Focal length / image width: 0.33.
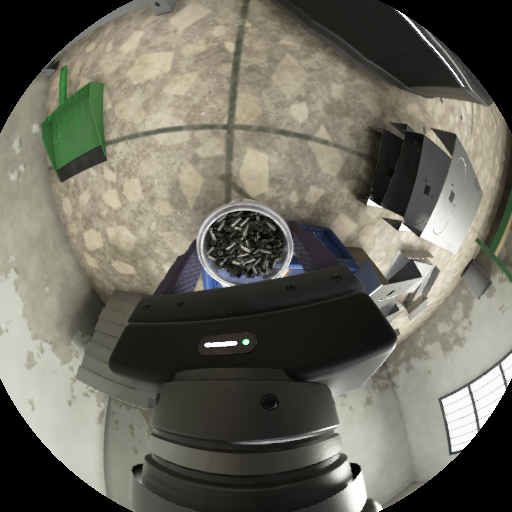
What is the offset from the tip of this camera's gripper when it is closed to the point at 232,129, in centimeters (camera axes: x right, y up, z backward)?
(-3.5, 23.1, -8.6)

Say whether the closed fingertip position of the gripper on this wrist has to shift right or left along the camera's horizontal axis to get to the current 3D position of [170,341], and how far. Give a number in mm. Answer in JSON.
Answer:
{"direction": "left", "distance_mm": 20}

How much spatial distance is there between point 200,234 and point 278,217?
0.070 metres

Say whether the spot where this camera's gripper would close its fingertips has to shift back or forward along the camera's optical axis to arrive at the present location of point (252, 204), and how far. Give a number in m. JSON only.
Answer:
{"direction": "back", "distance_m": 0.053}

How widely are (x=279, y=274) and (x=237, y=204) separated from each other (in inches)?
3.53

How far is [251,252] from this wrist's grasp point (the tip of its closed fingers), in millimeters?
17

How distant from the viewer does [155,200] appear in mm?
344

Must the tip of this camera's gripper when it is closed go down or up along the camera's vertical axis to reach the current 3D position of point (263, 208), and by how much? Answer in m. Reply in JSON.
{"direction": "up", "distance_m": 0.021}

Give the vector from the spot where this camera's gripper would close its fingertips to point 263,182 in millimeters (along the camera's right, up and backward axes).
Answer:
(28, 141, -162)

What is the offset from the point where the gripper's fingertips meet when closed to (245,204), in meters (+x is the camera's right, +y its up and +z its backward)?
(0.003, 0.023, 0.053)

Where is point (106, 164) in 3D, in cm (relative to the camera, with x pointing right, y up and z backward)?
(-36.6, 22.4, -26.1)

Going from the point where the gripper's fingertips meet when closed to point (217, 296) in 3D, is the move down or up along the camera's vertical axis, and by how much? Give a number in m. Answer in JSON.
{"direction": "down", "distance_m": 0.036}

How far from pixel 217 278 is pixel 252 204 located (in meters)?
0.090

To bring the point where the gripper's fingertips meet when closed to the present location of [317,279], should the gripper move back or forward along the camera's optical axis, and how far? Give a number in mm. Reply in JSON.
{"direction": "back", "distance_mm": 115}

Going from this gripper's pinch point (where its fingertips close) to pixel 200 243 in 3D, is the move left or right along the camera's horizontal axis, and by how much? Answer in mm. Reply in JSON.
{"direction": "left", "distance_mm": 39}

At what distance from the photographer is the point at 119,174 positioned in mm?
286

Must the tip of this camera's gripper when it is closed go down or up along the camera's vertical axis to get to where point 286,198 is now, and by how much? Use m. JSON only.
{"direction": "up", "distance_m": 0.114}

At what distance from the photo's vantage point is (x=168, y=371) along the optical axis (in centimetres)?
4.1

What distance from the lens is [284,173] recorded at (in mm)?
336

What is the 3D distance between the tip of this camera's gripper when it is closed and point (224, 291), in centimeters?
11.5
